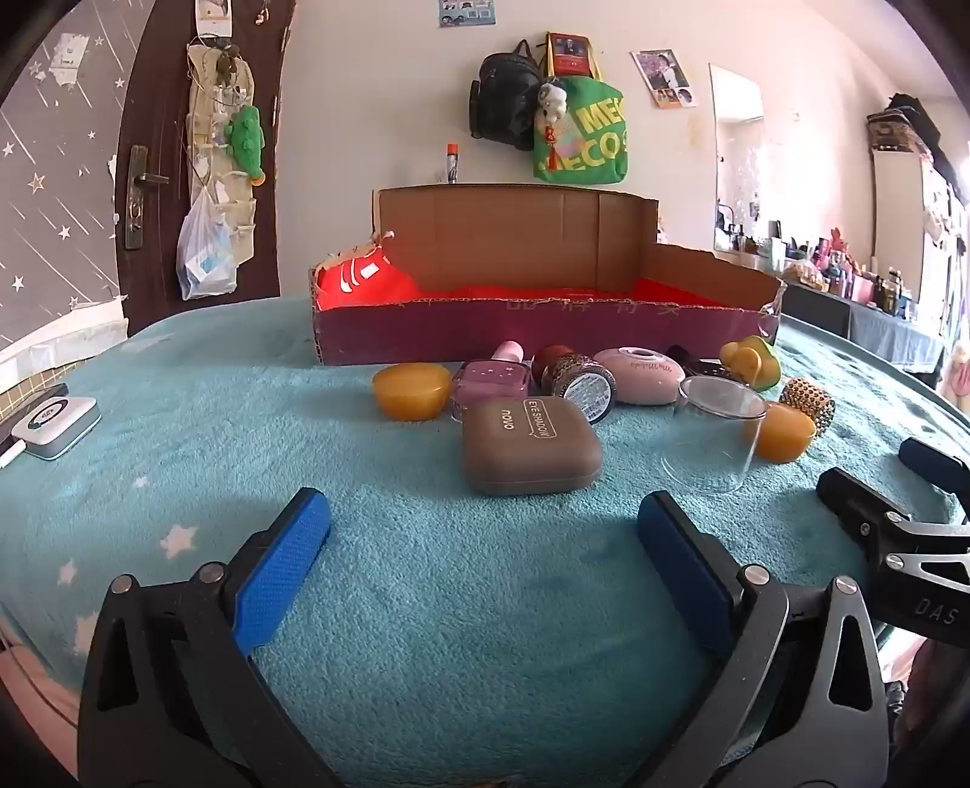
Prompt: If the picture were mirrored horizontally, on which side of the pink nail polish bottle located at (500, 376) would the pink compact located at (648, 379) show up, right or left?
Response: Left.

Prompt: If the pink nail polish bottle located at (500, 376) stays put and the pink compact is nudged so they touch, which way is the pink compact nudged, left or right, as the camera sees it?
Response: Left.

